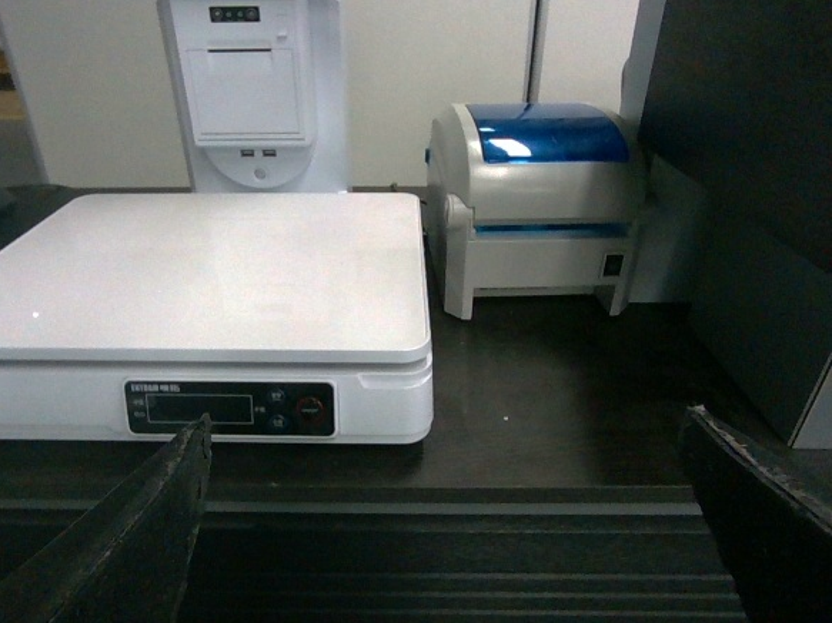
> I need to know whether the blue-topped printer at pixel <535, 196> is less than 0.27 metres from the hand's fingertips.
No.
